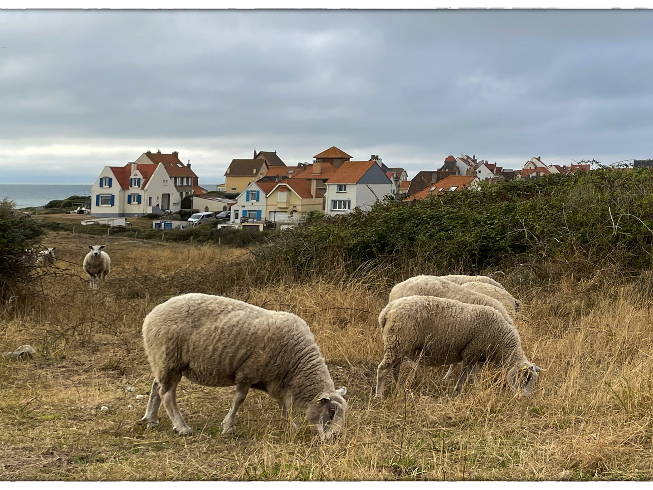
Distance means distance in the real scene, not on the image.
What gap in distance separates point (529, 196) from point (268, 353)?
512 inches

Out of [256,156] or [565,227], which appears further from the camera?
[256,156]

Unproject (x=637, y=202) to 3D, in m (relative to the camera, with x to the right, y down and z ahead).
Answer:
(6.61, -0.91, 13.25)

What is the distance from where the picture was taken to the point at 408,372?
6449 millimetres

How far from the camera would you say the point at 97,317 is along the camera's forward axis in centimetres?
943

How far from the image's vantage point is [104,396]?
6057mm

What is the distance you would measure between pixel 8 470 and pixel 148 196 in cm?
2314

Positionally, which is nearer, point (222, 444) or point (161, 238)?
point (222, 444)

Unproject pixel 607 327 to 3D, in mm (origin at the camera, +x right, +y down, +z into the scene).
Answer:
(3850, 1136, 8542)

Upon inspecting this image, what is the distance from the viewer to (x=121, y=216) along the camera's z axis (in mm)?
27126

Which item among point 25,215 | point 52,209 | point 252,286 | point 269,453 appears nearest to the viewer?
point 269,453

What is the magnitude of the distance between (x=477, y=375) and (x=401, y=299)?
1.15 m

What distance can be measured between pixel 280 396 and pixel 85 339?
418 cm

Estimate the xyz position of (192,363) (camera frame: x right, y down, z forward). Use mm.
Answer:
(-1079, 951, 4890)

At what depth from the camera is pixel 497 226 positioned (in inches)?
539

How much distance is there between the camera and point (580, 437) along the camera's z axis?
185 inches

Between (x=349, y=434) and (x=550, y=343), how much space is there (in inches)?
154

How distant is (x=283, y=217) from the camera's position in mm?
17654

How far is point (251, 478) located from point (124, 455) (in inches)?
43.2

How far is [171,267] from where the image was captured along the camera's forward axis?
15493 millimetres

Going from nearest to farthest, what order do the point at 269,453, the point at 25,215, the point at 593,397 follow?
1. the point at 269,453
2. the point at 593,397
3. the point at 25,215

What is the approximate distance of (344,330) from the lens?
28.0 ft

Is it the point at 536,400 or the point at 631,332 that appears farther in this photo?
the point at 631,332
